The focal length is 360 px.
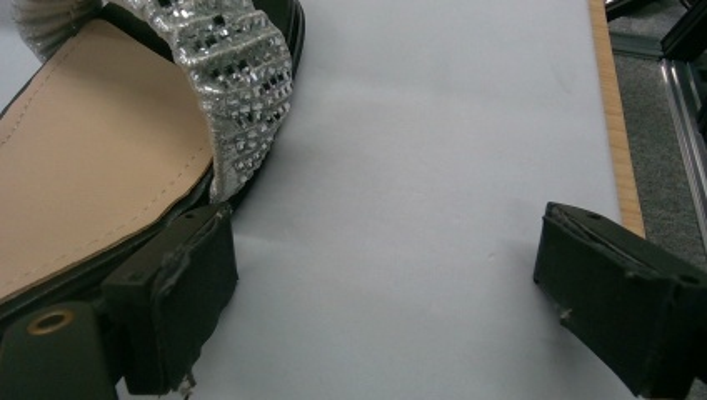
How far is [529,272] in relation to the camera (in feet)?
0.36

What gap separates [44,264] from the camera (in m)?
0.09

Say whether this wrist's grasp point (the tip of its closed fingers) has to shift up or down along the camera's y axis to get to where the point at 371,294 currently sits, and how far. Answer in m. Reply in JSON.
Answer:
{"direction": "down", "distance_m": 0.021}

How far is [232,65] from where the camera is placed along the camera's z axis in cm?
8.8

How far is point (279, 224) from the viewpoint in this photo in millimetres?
115

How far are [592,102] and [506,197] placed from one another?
60 millimetres

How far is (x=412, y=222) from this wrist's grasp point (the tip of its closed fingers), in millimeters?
11

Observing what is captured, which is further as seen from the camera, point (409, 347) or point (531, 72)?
point (531, 72)

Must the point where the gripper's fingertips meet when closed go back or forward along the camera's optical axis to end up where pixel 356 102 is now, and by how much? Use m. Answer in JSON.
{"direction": "forward", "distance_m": 0.025}

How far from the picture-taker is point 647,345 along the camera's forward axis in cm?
6.2

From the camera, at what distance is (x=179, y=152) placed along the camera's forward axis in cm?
10.3

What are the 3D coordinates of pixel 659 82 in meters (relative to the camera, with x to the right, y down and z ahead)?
(0.984, -0.376, 1.155)

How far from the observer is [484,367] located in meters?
0.10

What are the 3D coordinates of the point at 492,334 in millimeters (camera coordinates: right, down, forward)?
(39, 38, 101)

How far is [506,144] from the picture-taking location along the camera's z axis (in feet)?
0.43

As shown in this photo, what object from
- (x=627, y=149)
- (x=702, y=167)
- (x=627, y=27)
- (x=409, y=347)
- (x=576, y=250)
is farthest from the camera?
(x=627, y=27)

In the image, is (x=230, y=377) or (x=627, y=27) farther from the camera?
(x=627, y=27)

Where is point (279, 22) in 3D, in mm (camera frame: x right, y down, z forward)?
(-27, -66, 134)

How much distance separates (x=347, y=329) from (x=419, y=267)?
0.03 metres

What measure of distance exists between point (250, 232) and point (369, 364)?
2.06 inches

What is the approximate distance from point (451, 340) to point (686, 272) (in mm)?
55

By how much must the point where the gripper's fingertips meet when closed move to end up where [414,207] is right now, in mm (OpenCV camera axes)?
(11, -4, 6)

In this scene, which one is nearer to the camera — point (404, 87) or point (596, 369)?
point (596, 369)

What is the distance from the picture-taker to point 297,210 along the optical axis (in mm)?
117

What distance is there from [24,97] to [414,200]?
0.13 meters

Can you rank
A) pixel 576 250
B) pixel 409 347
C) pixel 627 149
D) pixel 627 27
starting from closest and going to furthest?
pixel 576 250
pixel 409 347
pixel 627 149
pixel 627 27
